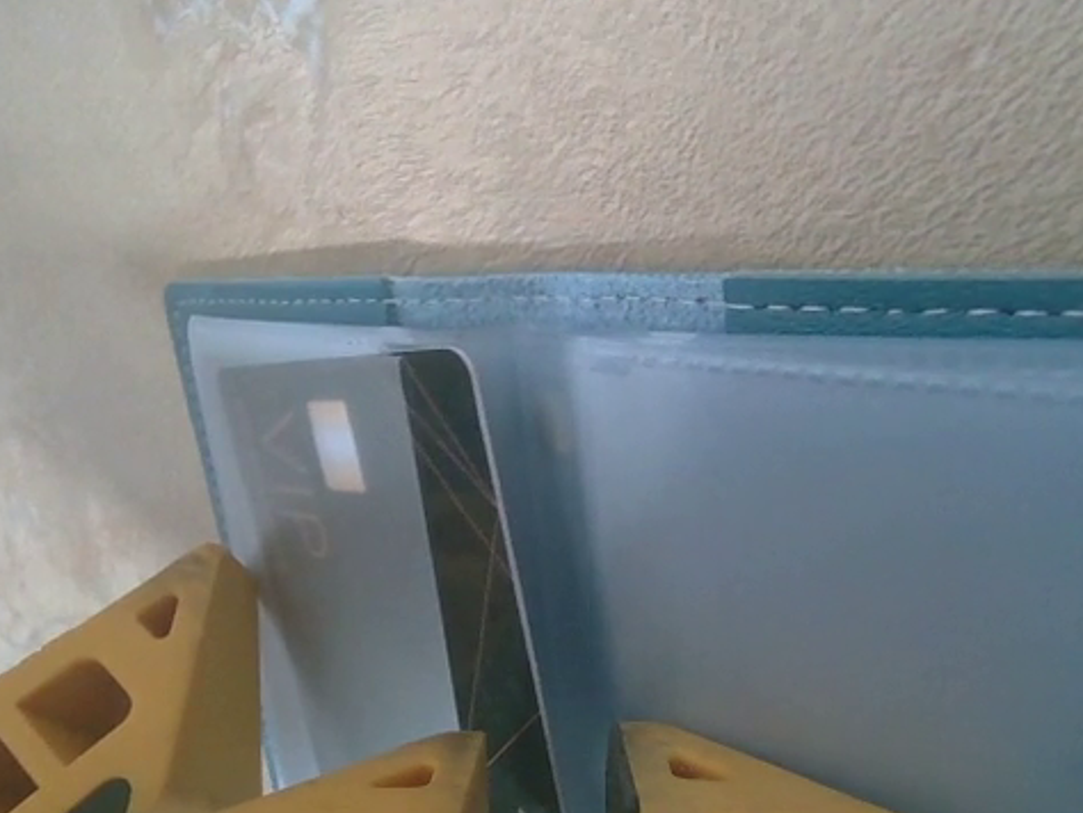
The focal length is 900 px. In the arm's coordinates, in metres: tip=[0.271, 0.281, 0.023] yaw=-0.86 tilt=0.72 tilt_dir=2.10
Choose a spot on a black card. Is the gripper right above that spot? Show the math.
Black card: at (480, 588)
Spot straight below the gripper: (607, 727)
Gap right in the picture ≈ -0.015 m
Gap up in the picture ≈ 0.014 m
Picture right, in the arm's axes = (cos(yaw), sin(yaw)) = (cos(-0.86), sin(-0.86)) = (0.652, -0.758)
Picture up, in the arm's axes = (-sin(yaw), cos(yaw)) = (0.758, 0.652)
Move = gap right × picture right + gap up × picture up = -0.015 × (0.652, -0.758) + 0.014 × (0.758, 0.652) = (0.001, 0.020) m
New position = tip + move = (0.271, 0.281) + (0.001, 0.020) = (0.272, 0.301) m
Length of the move = √(0.001² + 0.020²) = 0.02002 m
Lined up (within 0.02 m)? 0.02002 ≥ 0.02, so no
